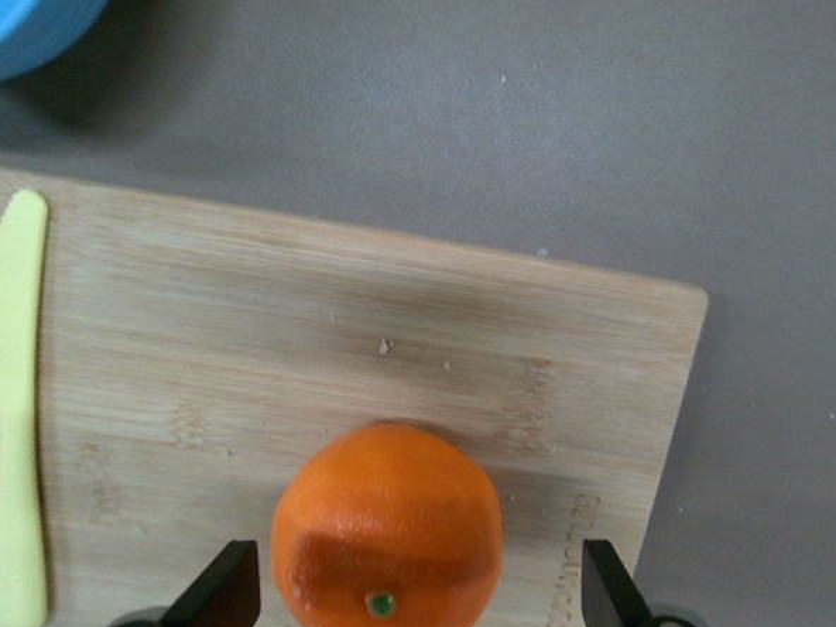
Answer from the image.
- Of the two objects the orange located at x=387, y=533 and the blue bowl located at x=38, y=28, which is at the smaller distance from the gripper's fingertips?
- The orange.
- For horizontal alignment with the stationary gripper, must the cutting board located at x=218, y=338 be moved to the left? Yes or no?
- No.
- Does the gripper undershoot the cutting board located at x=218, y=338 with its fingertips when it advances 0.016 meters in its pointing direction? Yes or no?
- Yes.
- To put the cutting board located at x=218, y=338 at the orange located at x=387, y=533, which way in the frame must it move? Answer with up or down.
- Down.
